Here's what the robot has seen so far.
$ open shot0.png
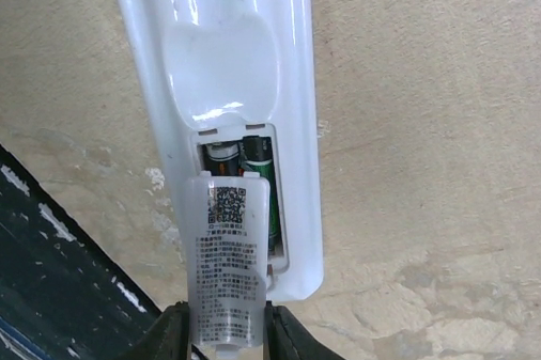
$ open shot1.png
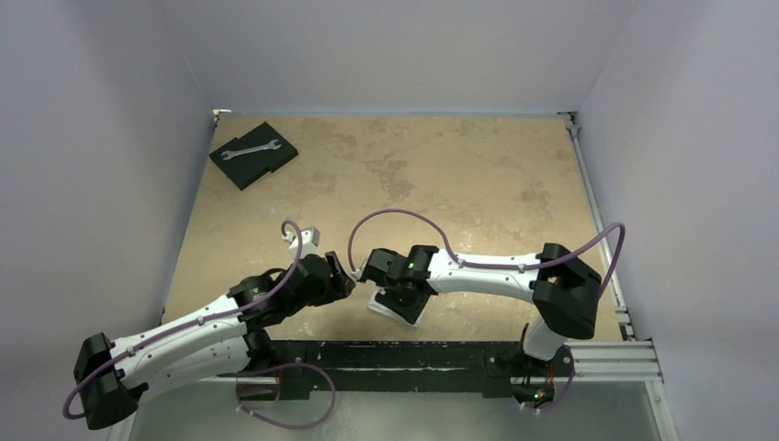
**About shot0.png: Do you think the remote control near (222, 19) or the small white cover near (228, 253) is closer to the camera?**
the remote control

